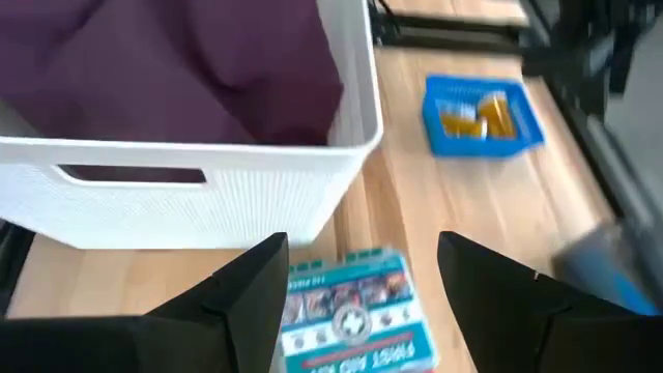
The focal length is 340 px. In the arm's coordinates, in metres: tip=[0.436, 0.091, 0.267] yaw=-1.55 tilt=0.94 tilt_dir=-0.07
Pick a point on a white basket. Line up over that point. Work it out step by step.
White basket: pixel (272, 191)
Spot straight below the gripper: (320, 346)
Error right in the picture ≈ -0.045 m
Error up in the picture ≈ 0.086 m
Picture right, in the arm's axes = (cos(yaw), sin(yaw)) = (cos(-1.55), sin(-1.55)) = (0.021, -1.000)
Picture up, in the arm's axes = (-sin(yaw), cos(yaw)) = (1.000, 0.021)
Move = error right × picture right + error up × picture up = -0.045 × (0.021, -1.000) + 0.086 × (1.000, 0.021) = (0.085, 0.047) m
Goal = tip + move = (0.436, 0.091) + (0.085, 0.047) = (0.521, 0.138) m
Length of the move = √(0.085² + 0.047²) = 0.097 m
Lined up already (within 0.02 m)? 0.097 ≥ 0.02, so no
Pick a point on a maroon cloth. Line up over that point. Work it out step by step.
Maroon cloth: pixel (208, 72)
Spot straight below the gripper: (320, 346)
Error right in the picture ≈ -0.108 m
Error up in the picture ≈ 0.188 m
Picture right, in the arm's axes = (cos(yaw), sin(yaw)) = (cos(-1.55), sin(-1.55)) = (0.021, -1.000)
Picture up, in the arm's axes = (-sin(yaw), cos(yaw)) = (1.000, 0.021)
Move = error right × picture right + error up × picture up = -0.108 × (0.021, -1.000) + 0.188 × (1.000, 0.021) = (0.186, 0.112) m
Goal = tip + move = (0.436, 0.091) + (0.186, 0.112) = (0.622, 0.203) m
Length of the move = √(0.186² + 0.112²) = 0.217 m
Lined up already (within 0.02 m)? 0.217 ≥ 0.02, so no
